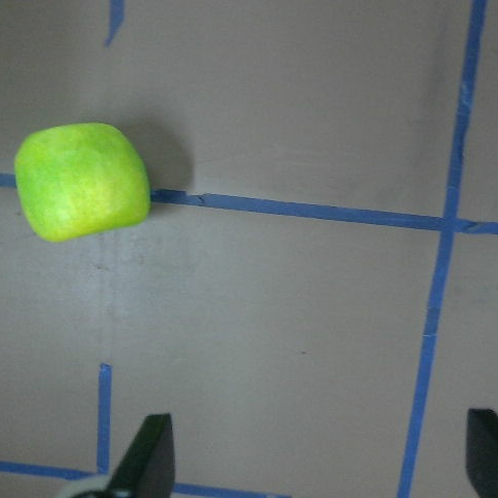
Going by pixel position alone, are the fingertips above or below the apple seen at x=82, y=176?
Below.
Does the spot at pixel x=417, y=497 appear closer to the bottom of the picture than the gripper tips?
Yes.
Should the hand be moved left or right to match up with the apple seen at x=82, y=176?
Left.
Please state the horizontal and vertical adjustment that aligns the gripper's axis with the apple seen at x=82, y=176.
Left 5.2 inches and up 3.4 inches.
